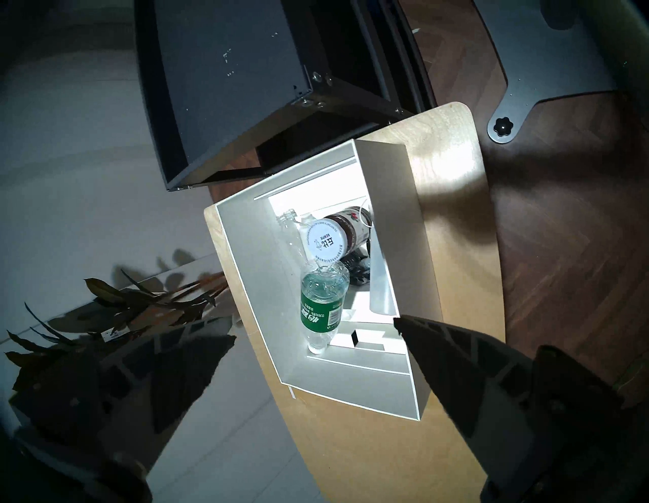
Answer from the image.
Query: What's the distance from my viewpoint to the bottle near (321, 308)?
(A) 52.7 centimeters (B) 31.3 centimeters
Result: (B) 31.3 centimeters
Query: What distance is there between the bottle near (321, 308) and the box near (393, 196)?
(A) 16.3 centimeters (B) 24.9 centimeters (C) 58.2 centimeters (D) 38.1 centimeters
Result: (A) 16.3 centimeters
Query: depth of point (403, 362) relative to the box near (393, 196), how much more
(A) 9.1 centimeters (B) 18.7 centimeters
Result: (A) 9.1 centimeters
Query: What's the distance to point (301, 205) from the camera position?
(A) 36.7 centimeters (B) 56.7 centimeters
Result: (A) 36.7 centimeters
